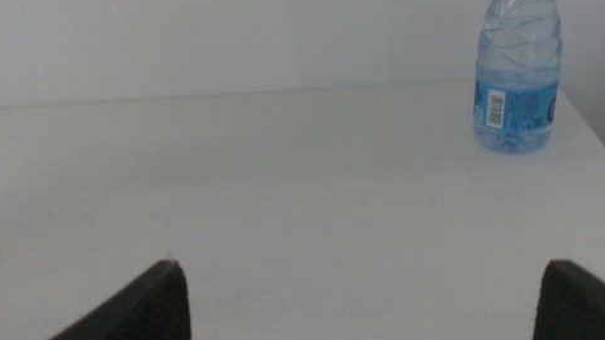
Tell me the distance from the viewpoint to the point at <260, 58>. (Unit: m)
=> 0.625 m
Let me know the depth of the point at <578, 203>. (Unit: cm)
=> 41.6 cm
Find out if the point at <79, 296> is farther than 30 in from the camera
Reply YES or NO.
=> NO
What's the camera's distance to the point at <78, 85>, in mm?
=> 657 mm
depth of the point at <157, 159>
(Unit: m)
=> 0.526 m
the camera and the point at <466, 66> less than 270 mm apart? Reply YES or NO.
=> NO
